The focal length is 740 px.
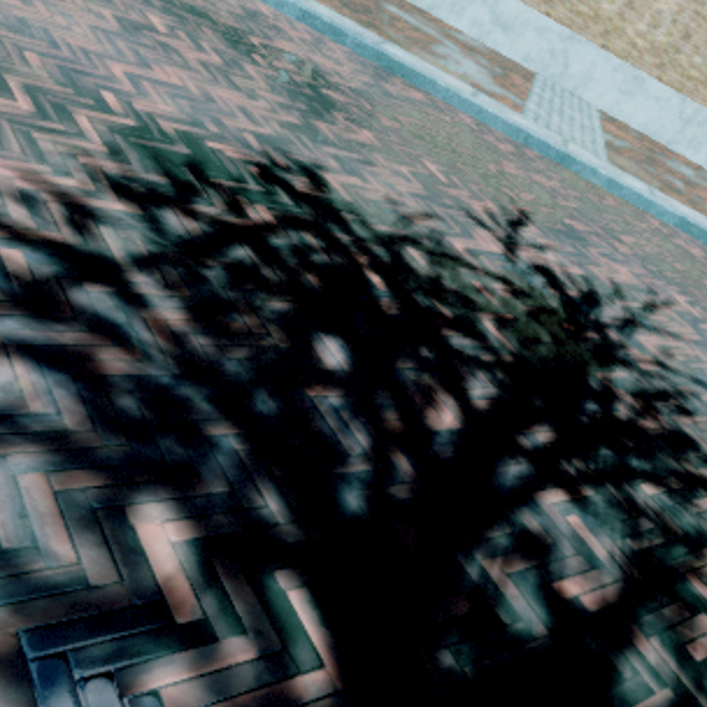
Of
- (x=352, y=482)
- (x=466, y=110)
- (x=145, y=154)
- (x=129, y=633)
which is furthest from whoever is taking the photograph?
(x=466, y=110)

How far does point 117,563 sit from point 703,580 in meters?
2.40

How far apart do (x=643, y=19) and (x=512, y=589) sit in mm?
13512

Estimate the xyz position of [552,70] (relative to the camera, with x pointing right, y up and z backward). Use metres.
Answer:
(3.74, 5.11, -13.99)

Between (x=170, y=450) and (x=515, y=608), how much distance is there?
128cm

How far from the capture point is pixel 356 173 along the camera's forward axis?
5627 mm

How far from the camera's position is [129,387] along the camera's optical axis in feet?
8.95

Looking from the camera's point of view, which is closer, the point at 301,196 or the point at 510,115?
the point at 301,196

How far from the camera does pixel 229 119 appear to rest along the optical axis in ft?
17.8

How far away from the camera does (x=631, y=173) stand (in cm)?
992

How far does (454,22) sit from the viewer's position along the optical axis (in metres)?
14.1

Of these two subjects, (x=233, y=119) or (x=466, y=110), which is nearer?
(x=233, y=119)

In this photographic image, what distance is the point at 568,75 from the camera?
13944 mm

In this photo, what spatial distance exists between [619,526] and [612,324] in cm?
241

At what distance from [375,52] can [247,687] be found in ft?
27.4

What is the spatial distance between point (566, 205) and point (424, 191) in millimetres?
2230

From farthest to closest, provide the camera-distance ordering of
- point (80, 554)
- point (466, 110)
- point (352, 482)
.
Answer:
point (466, 110) > point (352, 482) > point (80, 554)

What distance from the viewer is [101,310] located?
3052mm

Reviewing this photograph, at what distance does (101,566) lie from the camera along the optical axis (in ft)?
6.77

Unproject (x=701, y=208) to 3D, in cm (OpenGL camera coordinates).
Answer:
(486, 200, -1008)

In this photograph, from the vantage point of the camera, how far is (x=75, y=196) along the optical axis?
3717mm

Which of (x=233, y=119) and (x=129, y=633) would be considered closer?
(x=129, y=633)

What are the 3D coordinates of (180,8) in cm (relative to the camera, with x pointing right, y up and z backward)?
(-146, 301, -735)
